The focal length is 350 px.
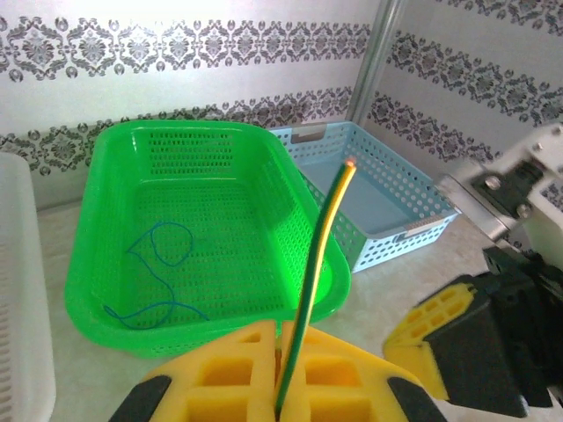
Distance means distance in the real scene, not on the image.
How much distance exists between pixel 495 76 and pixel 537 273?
23.01 inches

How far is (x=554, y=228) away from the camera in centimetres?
15.2

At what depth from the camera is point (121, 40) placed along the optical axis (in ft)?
1.487

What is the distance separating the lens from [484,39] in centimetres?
61.0

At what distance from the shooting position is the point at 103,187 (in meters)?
0.407

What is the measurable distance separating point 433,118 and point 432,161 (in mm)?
91

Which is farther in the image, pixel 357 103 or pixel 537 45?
pixel 357 103

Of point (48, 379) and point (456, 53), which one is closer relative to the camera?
point (48, 379)

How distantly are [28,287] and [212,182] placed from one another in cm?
34.5

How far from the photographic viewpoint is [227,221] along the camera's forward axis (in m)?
0.523

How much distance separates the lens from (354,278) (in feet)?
1.581

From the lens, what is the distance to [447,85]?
68.2cm

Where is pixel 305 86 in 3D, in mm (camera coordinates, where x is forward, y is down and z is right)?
(714, -263, 62)

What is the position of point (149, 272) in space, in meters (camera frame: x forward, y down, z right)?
(0.426, 0.072, -0.155)

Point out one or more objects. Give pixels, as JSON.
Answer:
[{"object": "thin yellow-green cable", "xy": [318, 242]}]

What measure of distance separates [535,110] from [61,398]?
2.545ft

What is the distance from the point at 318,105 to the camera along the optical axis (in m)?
0.772
